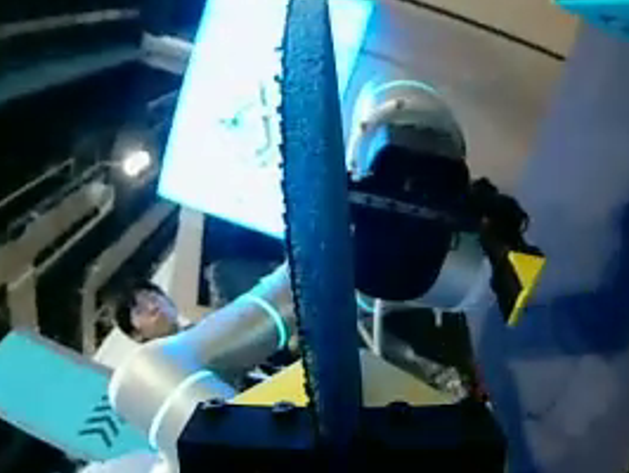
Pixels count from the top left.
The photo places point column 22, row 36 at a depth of 4.3 m.
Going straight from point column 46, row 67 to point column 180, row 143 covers 3.8 m.
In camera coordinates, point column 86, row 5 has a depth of 4.9 m.
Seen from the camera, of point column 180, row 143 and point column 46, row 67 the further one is point column 46, row 67.
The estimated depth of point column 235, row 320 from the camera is 0.6 m.
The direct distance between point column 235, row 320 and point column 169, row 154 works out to 1.5 m.
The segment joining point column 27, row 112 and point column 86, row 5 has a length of 1.4 m.
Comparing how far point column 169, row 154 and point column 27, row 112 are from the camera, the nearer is point column 169, row 154.
